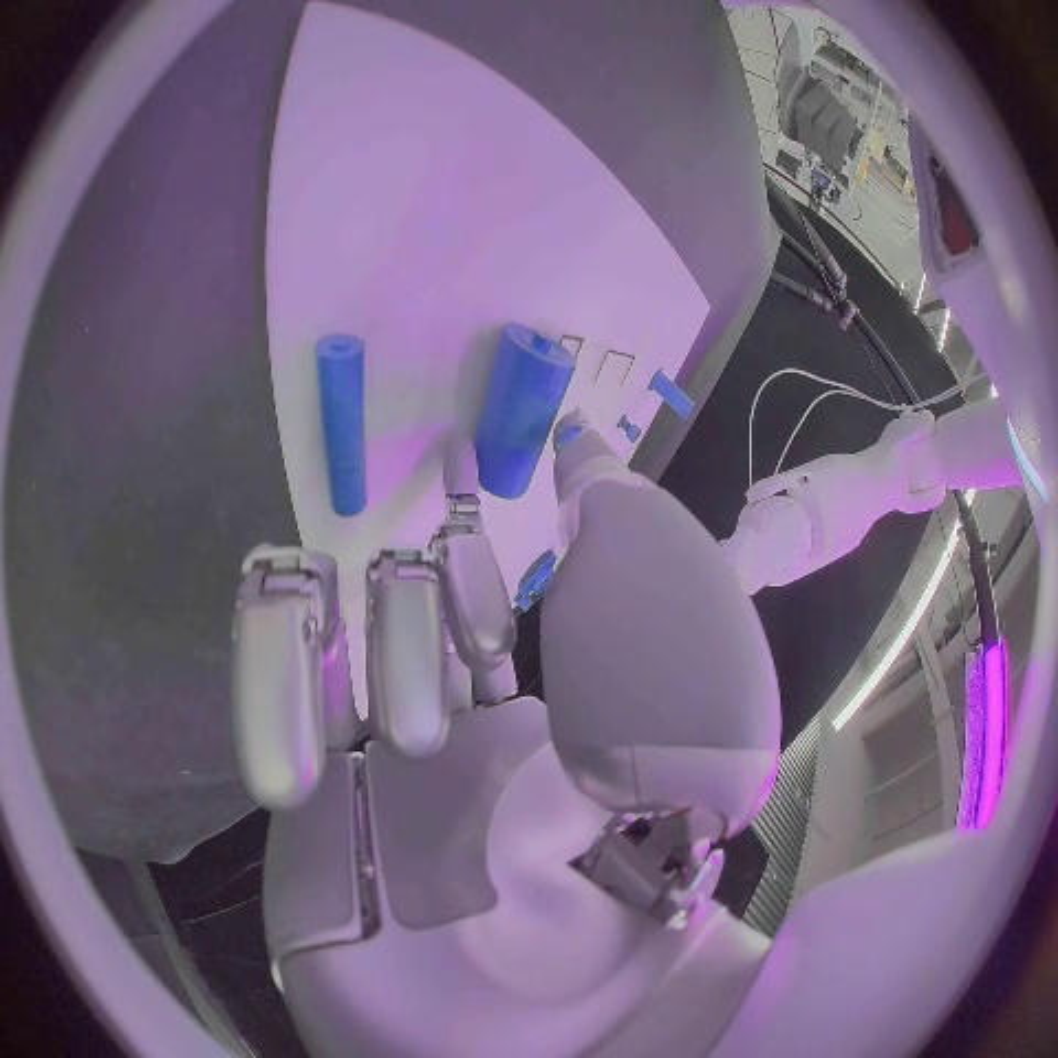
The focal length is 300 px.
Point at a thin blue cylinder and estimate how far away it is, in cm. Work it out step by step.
Position in the image: (340, 422)
Opposite edges: (340, 336), (340, 514)
Size in pixels = 514 - 336 = 178 px
True size ≈ 4.9 cm
Depth = focal length · true size / size in pixels = 300 · 4.9 / 178 = 8.3 cm
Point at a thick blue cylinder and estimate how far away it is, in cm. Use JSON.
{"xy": [521, 406], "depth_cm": 11.4}
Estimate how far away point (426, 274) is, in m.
0.078
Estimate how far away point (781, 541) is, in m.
0.267
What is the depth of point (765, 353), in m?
0.496
